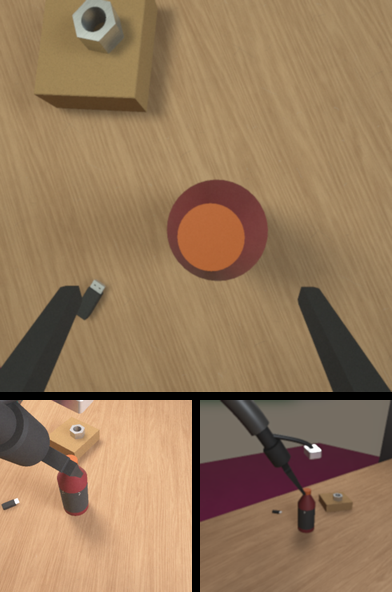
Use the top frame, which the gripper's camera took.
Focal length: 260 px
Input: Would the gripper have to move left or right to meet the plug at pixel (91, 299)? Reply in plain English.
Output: The lateral correction needed for the plug at pixel (91, 299) is to the left.
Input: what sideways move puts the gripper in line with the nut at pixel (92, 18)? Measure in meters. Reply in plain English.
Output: In the left-right direction, the nut at pixel (92, 18) is displaced from the claw by 0.096 m left.
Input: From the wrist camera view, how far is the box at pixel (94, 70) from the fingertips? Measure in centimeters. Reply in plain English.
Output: Distance from the claw tips to the box at pixel (94, 70) is estimated at 24.7 cm.
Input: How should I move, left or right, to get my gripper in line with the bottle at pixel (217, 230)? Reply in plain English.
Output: With the gripper as reference, the bottle at pixel (217, 230) sits to the right.
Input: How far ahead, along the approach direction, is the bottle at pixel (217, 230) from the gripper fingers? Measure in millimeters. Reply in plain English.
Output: Counting only the direction the gripper points, the bottle at pixel (217, 230) is ahead of the jaw tips by 20 mm.
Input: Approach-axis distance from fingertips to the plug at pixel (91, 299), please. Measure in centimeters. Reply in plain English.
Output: The axial distance from the jaws to the plug at pixel (91, 299) is 11.9 cm.
